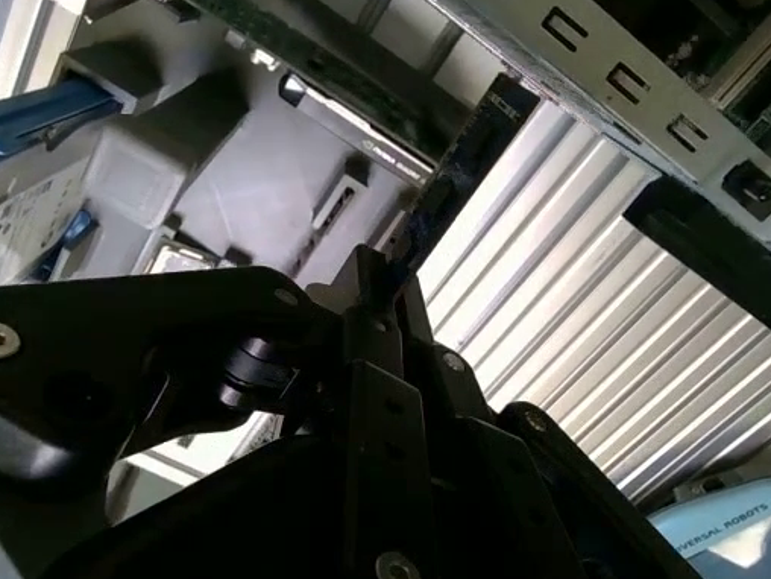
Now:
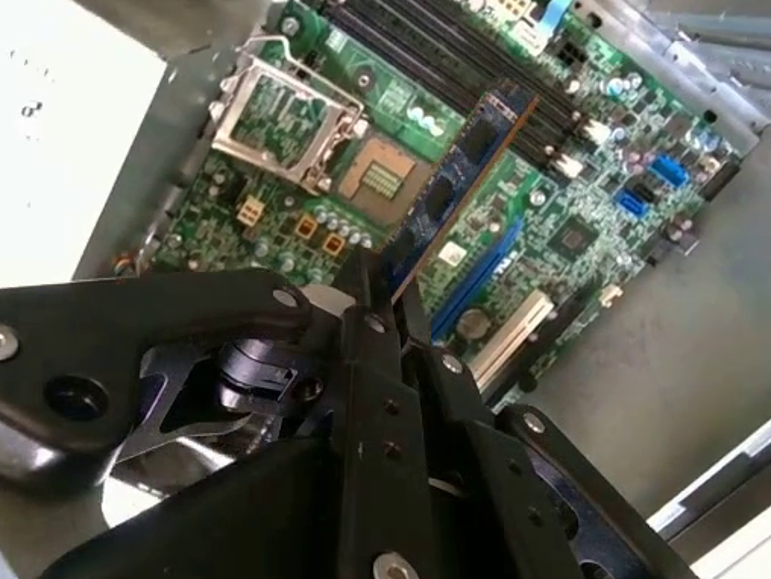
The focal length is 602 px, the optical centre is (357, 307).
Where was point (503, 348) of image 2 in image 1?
out of view
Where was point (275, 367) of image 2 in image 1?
moved
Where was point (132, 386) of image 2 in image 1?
on the gripper
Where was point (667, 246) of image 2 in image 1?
out of view
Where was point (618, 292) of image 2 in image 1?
out of view
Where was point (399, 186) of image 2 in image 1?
out of view
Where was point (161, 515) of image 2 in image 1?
on the gripper
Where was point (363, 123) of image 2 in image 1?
out of view
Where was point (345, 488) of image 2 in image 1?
on the gripper
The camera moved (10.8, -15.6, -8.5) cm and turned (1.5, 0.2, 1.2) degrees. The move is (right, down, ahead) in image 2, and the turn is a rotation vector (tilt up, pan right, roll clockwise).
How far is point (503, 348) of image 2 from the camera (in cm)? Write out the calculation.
In image 1: out of view, so can't triangulate
Estimated depth ≈ 36.0 cm
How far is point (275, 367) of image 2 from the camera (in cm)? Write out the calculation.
In image 1: it moved, so can't triangulate
Estimated depth ≈ 10.9 cm
